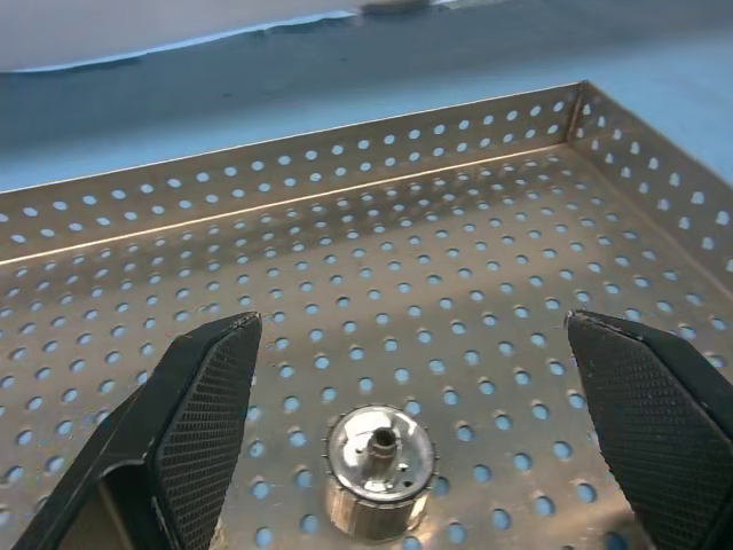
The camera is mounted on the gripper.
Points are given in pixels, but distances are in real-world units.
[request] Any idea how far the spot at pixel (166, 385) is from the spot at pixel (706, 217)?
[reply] Just about 25.5 centimeters.
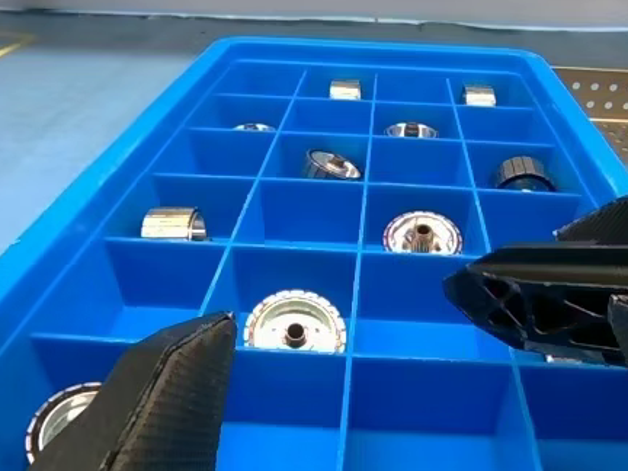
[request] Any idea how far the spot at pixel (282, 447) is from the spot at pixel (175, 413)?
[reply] Just about 12.3 centimeters.
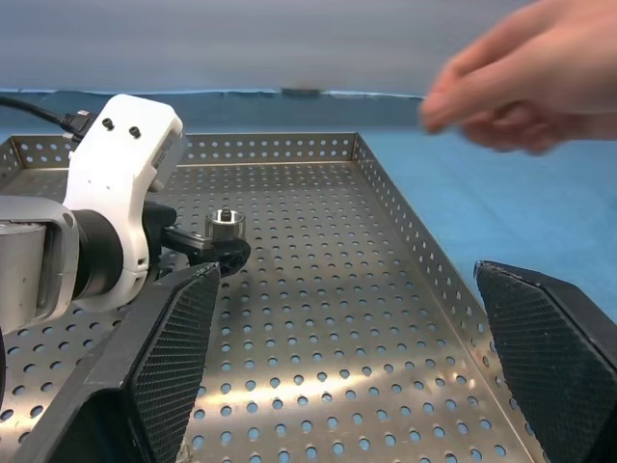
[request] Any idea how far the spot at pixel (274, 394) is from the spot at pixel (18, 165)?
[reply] Just about 40.1 centimeters.
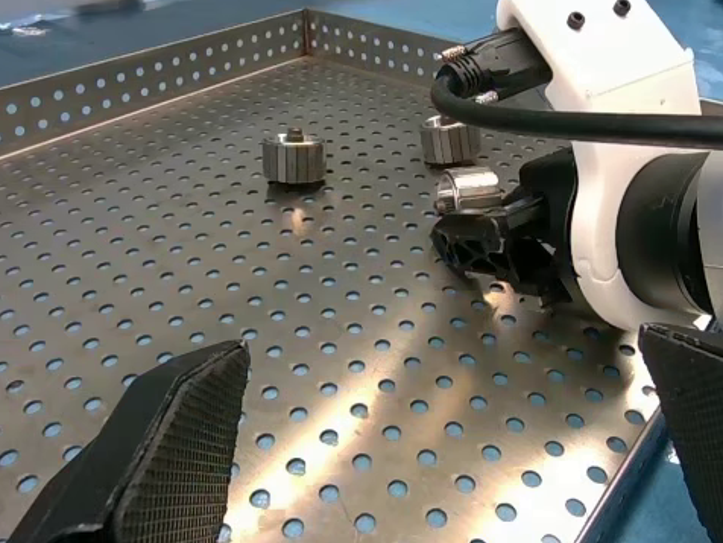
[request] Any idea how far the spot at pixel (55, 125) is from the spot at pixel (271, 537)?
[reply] Just about 33.2 centimeters.
